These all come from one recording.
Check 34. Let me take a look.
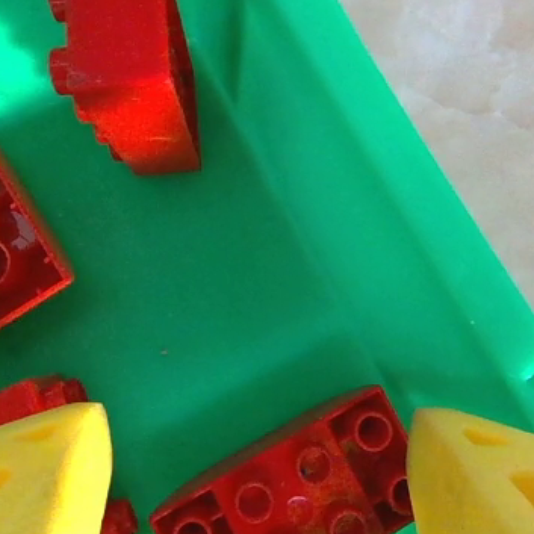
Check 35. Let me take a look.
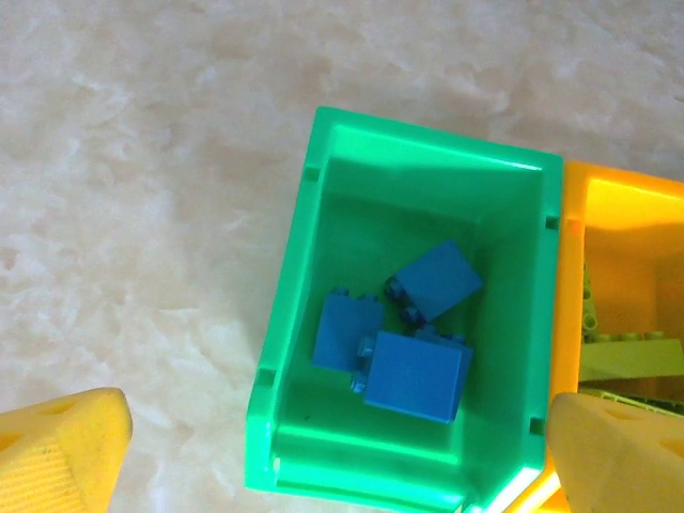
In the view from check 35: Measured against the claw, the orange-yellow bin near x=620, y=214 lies right.
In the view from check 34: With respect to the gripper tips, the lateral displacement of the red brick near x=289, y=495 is seven millimetres right.
